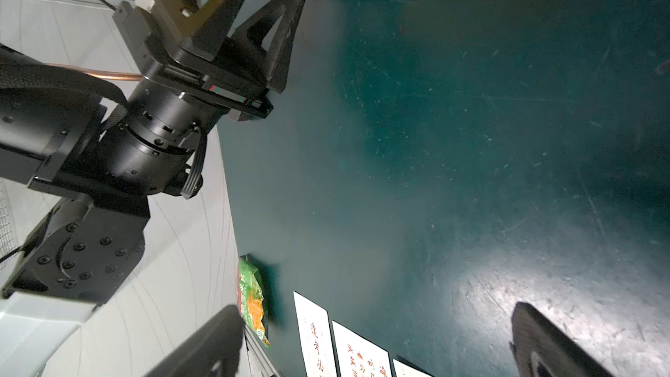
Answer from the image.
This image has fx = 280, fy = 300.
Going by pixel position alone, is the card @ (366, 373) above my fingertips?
No.

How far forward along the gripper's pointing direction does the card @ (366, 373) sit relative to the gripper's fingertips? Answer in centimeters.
Estimated 9.9 cm.

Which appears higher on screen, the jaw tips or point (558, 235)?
In the camera image, point (558, 235) appears higher than the jaw tips.

